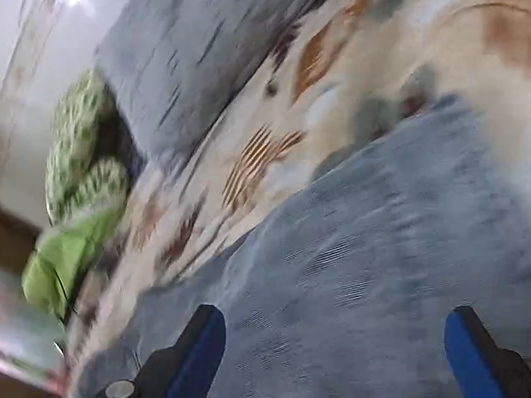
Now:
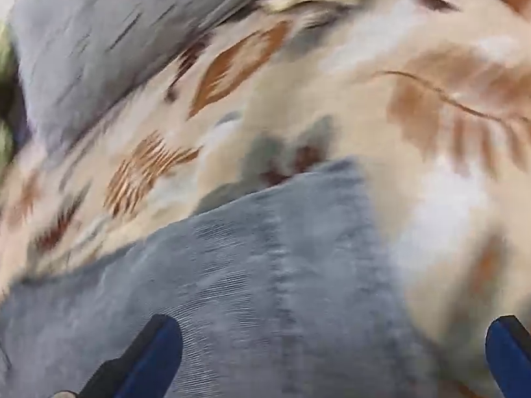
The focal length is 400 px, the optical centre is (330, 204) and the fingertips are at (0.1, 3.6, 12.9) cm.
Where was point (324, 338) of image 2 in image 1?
[450, 277]
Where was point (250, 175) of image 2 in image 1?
[358, 137]
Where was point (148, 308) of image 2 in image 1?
[264, 284]
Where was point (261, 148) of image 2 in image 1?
[365, 109]
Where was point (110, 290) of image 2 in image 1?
[233, 278]
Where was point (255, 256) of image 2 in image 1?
[372, 210]
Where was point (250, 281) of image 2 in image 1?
[369, 236]
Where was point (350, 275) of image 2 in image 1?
[472, 207]
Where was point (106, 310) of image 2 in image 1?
[229, 297]
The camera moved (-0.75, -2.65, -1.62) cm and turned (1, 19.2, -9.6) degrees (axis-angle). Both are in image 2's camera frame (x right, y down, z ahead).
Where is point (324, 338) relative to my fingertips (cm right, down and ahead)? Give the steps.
In image 1: (450, 277)
Lens distortion: small
Corrected for the turn = (450, 277) rotated by (-1, -19.2, 9.6) degrees = (299, 289)
Parallax in y = 289 - 338 = -49 px
Pixels from centre = 289 - 204 = 85 px
Depth = (focal length * move down - pixels from centre * move ahead) / parallax = (400 * (-2.65) - 85 * (-1.62)) / (-49) = (-1060 - (-137.7)) / (-49) = -922.3 / (-49) = 18.8 cm
Right of the camera: about -0.3 cm
Down from the camera: about 6.6 cm
Offset = (right, down, depth) - fingertips = (-0.3, 6.6, 18.8) - (0.1, 3.6, 12.9) = (-0.4, 3.0, 5.9) cm
Would closing now pinch that exact spot? no
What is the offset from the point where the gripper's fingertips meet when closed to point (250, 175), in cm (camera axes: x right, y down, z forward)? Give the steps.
In image 1: (358, 137)
Lens distortion: small
Corrected for the turn = (358, 137) rotated by (-1, -19.2, 9.6) degrees = (233, 137)
Parallax in y = 137 - 175 = -38 px
Pixels from centre = 137 - 204 = -67 px
Depth = (focal length * move down - pixels from centre * move ahead) / parallax = (400 * (-2.65) - (-67) * (-1.62)) / (-38) = (-1060 - 108.54) / (-38) = -1168.54 / (-38) = 30.8 cm
Right of the camera = (x - centre x) * depth / focal length = (250 - 330) * 30.8 / 400 = -6.2 cm
Down from the camera = (y - centre y) * depth / focal length = (175 - 204) * 30.8 / 400 = -2.2 cm
Offset = (right, down, depth) - fingertips = (-6.2, -2.2, 30.8) - (0.1, 3.6, 12.9) = (-6.3, -5.8, 17.9) cm
Would closing now pinch that exact spot? no
